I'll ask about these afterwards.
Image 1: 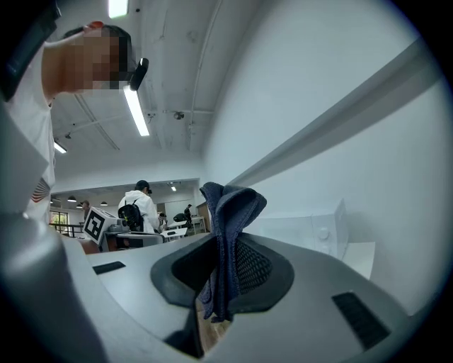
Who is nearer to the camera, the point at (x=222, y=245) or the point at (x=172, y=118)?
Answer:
The point at (x=222, y=245).
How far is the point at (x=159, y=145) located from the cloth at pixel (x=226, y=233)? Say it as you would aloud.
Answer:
Three hundred ninety-six centimetres.
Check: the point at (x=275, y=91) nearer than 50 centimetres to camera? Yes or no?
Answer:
No.
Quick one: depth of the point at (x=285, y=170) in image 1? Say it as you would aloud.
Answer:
Ninety-two centimetres.
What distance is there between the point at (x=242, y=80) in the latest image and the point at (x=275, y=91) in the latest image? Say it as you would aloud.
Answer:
Sixty-five centimetres.
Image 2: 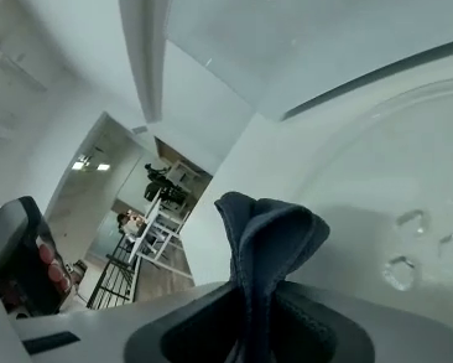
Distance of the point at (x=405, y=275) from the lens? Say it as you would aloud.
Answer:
Seven centimetres.
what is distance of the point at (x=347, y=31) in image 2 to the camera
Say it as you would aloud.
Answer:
Thirteen centimetres.
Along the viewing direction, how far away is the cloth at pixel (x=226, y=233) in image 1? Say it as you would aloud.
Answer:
Nine centimetres.
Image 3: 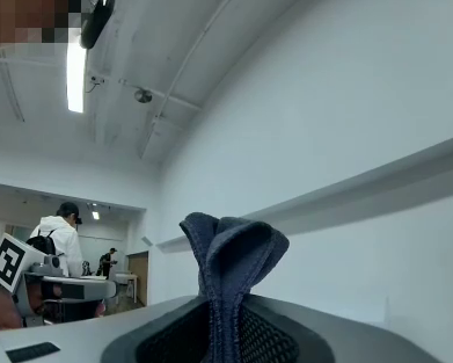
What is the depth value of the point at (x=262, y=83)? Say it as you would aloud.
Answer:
One hundred thirty-two centimetres.
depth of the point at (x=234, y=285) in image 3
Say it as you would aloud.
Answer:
Nine centimetres.
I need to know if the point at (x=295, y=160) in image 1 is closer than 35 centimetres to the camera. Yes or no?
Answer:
No.
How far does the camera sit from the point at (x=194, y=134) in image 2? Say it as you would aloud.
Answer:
Two hundred twenty-five centimetres.
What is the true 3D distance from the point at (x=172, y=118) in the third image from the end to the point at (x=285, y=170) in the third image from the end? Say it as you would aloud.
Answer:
Two hundred seventy-five centimetres.
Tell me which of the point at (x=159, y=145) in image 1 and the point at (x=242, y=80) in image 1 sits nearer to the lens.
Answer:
The point at (x=242, y=80) in image 1.
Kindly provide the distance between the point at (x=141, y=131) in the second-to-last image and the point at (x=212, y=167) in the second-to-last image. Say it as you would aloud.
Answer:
One hundred thirty-two centimetres.
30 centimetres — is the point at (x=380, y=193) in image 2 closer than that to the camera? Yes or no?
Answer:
Yes.
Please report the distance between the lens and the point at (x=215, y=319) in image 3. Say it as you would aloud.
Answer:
Eight centimetres.
